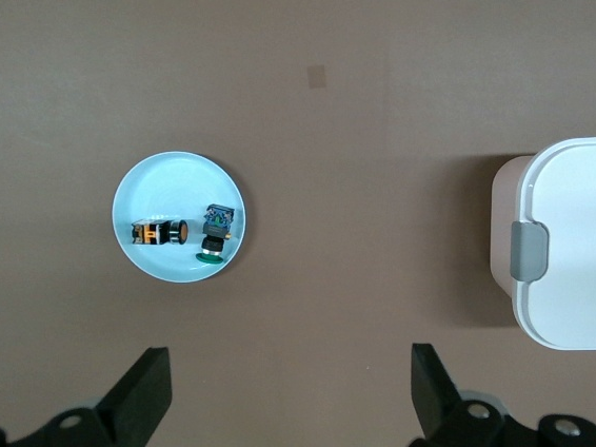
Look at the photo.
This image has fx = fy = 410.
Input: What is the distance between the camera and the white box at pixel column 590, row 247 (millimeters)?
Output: Approximately 431 millimeters
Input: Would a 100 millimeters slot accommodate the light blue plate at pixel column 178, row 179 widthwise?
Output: No
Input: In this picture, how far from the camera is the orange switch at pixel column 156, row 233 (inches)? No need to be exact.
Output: Approximately 21 inches
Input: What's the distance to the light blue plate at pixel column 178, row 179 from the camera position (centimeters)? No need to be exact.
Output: Approximately 57 centimeters
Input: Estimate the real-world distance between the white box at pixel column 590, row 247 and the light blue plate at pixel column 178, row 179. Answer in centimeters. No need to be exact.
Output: Approximately 51 centimeters
